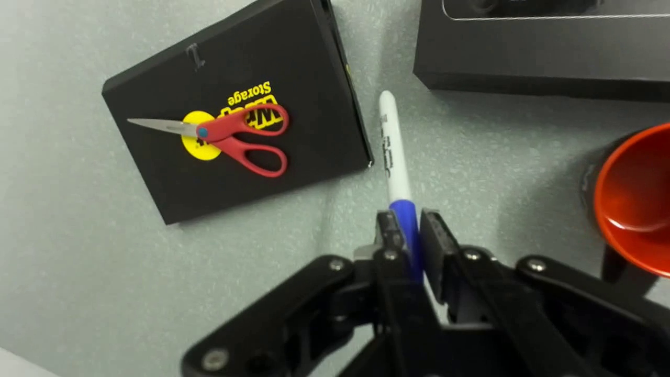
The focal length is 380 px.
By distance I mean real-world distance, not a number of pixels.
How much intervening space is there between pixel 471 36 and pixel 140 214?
0.43 metres

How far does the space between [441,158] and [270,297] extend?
271mm

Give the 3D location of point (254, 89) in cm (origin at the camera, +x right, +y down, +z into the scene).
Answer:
(-7.5, -9.2, 35.2)

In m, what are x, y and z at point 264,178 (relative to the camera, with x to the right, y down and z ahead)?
(-0.072, -0.012, 0.384)

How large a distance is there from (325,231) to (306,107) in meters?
0.13

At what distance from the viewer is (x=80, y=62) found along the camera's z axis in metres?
0.50

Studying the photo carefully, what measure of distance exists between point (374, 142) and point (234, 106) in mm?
136

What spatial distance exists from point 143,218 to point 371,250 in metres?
0.43

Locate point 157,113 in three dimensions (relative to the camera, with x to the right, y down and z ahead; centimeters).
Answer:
(-18.1, -7.7, 38.8)

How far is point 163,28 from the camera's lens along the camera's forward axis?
1.449 ft

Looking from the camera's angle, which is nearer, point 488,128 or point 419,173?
point 488,128

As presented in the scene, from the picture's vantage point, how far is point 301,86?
34.0cm

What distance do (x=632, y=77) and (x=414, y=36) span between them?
0.573 ft

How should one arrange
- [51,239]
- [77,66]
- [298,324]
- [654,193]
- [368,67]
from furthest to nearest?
[51,239]
[77,66]
[368,67]
[654,193]
[298,324]

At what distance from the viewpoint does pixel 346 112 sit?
0.34 m

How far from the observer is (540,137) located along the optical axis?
1.029 ft

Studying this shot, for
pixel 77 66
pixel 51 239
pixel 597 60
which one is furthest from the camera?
pixel 51 239

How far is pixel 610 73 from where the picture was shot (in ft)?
0.72

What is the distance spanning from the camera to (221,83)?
0.36 metres

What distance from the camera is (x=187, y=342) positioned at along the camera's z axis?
47.5 cm

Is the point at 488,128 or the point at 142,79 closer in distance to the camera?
the point at 488,128

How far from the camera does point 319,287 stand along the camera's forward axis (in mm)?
109

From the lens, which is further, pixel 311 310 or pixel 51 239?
pixel 51 239
